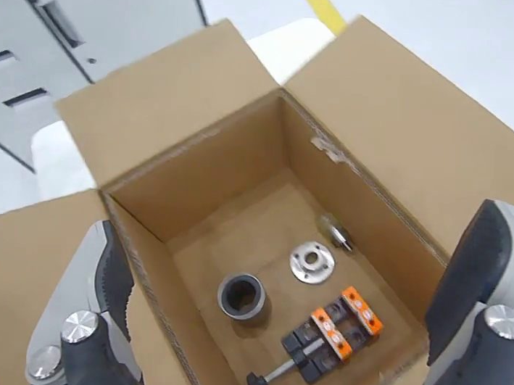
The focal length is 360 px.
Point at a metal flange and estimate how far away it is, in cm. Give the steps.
Location: (311, 262)
Edge pixels: (293, 273), (332, 253)
Span in pixels = √((332 - 293)² + (273 - 253)²) = 44 px
Physical span ≈ 5.6 cm
Distance = focal length · physical span / span in pixels = 360 · 5.6 / 44 = 45.8 cm
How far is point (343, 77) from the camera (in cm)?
37.8
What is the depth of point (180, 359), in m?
0.295
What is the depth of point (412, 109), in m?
0.341
